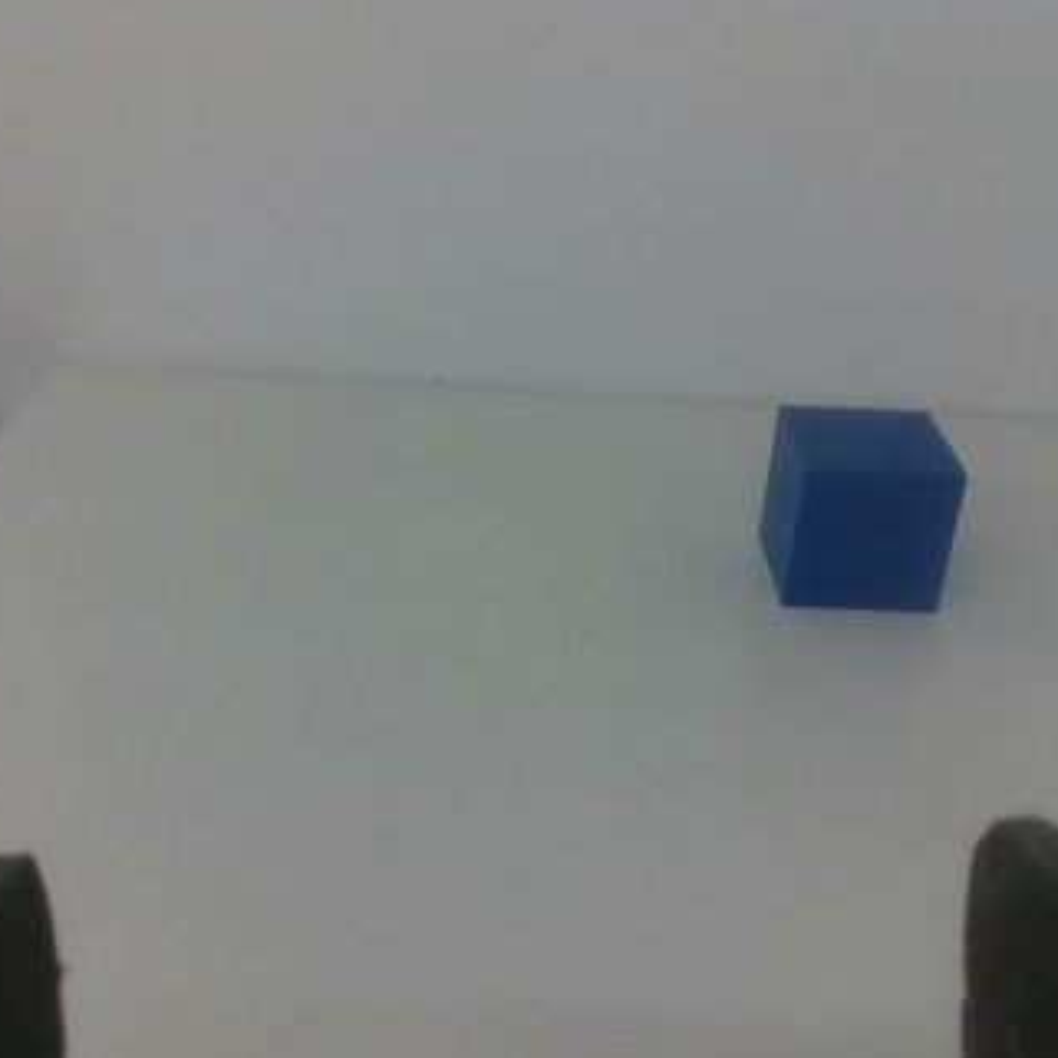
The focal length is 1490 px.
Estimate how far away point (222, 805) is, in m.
0.40
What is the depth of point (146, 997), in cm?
33.5
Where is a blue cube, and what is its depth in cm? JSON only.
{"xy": [868, 479], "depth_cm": 46.2}
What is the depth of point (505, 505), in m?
0.55
